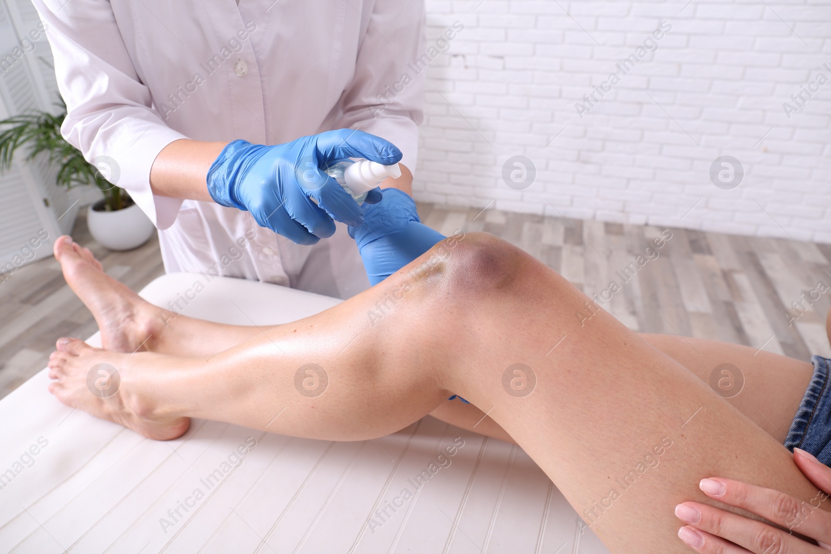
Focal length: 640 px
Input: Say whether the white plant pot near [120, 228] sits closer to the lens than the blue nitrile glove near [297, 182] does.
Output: No.
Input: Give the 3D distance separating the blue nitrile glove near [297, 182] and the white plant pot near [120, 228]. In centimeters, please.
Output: Approximately 128.3 cm.
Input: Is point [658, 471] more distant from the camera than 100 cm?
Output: No.
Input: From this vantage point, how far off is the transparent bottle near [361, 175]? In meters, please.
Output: Approximately 0.569 m.
